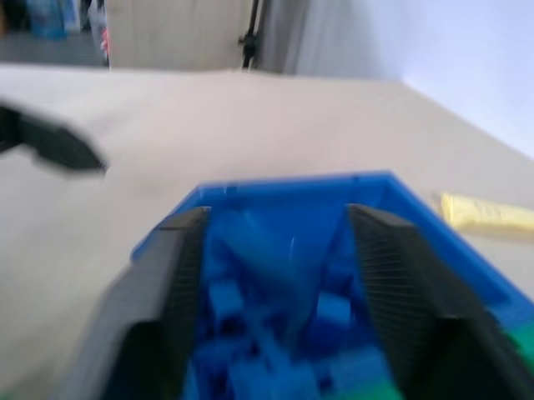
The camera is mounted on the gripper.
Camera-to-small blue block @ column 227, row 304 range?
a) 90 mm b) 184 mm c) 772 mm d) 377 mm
b)

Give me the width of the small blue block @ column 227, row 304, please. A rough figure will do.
19 mm

